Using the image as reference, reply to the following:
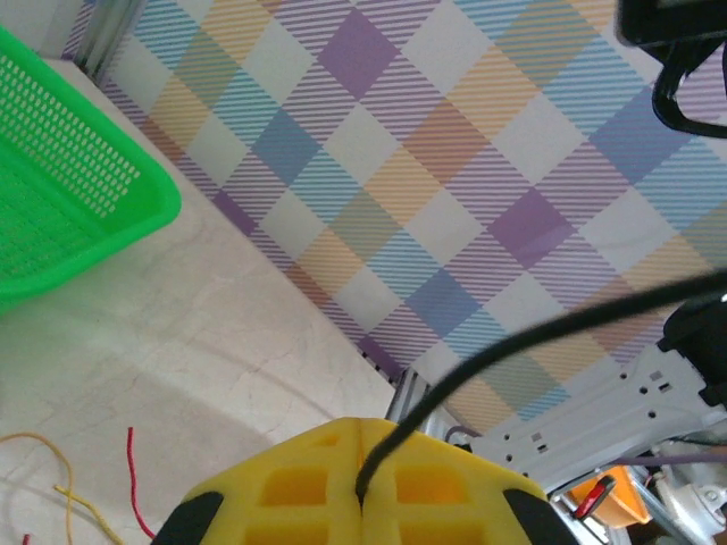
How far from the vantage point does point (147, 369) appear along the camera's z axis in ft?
1.37

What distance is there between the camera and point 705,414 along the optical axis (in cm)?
31.6

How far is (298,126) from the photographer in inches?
26.98

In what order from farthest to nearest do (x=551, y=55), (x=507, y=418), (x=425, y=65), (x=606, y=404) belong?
(x=507, y=418)
(x=425, y=65)
(x=551, y=55)
(x=606, y=404)

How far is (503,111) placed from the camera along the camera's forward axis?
0.60m

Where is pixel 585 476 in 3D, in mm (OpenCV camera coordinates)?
(187, 166, 361)

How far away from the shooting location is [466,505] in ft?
0.20

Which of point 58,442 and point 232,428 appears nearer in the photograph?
point 58,442

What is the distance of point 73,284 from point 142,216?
0.09 metres

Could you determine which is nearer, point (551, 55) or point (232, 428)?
point (232, 428)

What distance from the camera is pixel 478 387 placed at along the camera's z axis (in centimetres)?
73.9

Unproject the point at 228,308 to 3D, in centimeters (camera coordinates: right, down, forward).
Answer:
(-15.8, 4.2, 55.1)

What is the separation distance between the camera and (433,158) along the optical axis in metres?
0.65

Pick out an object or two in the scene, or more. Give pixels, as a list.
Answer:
- black cable (568,326)

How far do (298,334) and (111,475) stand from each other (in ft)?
0.99

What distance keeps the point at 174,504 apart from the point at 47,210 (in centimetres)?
32.0

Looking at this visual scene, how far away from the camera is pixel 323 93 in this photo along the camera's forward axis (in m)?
0.66

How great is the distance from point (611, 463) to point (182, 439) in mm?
361
